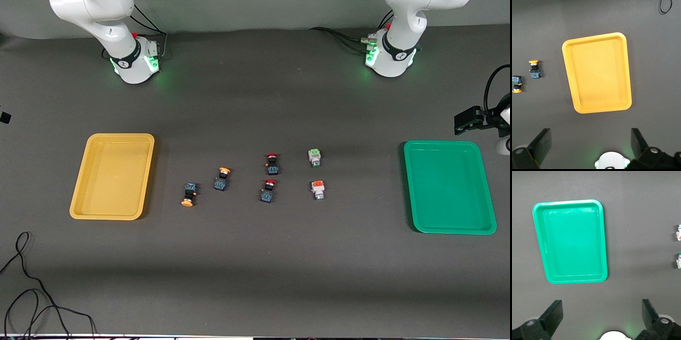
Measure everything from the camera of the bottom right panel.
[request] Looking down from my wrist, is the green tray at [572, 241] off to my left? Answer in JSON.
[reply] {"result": true}
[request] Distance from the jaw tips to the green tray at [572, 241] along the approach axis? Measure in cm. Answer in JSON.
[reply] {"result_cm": 41.0}
